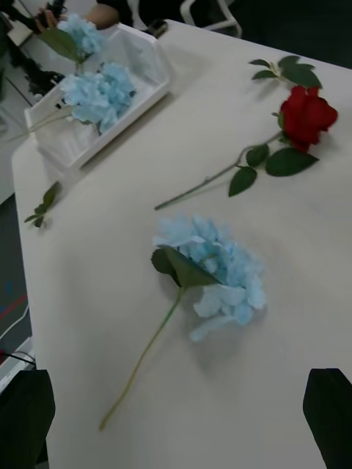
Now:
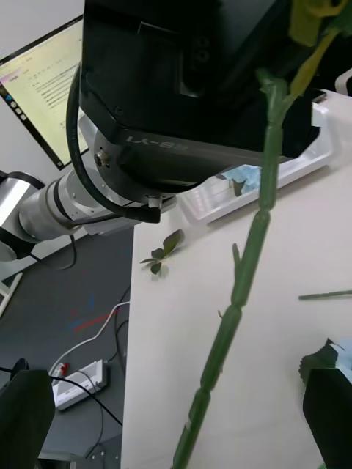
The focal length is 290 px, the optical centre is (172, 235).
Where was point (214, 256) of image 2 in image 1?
[88, 196]
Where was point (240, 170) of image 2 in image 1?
[92, 110]
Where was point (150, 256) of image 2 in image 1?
[34, 213]
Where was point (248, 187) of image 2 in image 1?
[105, 126]
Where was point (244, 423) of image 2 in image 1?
[124, 313]
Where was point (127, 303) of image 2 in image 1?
hidden
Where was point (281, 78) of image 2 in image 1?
moved
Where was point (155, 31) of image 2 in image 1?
out of view
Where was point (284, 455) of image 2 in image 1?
[151, 321]
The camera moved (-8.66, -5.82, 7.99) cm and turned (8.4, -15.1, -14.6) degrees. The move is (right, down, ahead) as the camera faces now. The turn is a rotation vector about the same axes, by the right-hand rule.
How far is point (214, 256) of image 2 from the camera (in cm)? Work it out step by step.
Same point in image 1: (88, 196)
Lens distortion: small
Corrected for the turn = (88, 196) rotated by (-8.4, 15.1, 14.6) degrees = (173, 230)
Shift in x = 173 − 214 = -41 px
Pixels from centre = 173 − 172 = 1 px
Depth = (focal length × move right − pixels from centre × move ahead) / shift = (290 × (-8.66) − 1 × 7.99) / (-41) = (-2511.4 − 7.99) / (-41) = -2519.39 / (-41) = 61.4 cm
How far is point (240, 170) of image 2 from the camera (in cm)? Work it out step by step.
Same point in image 1: (92, 110)
Lens distortion: small
Corrected for the turn = (92, 110) rotated by (-8.4, 15.1, 14.6) degrees = (198, 154)
Shift in x = 198 − 240 = -42 px
Pixels from centre = 198 − 172 = 26 px
Depth = (focal length × move right − pixels from centre × move ahead) / shift = (290 × (-8.66) − 26 × 7.99) / (-42) = (-2511.4 − 207.74) / (-42) = -2719.14 / (-42) = 64.7 cm
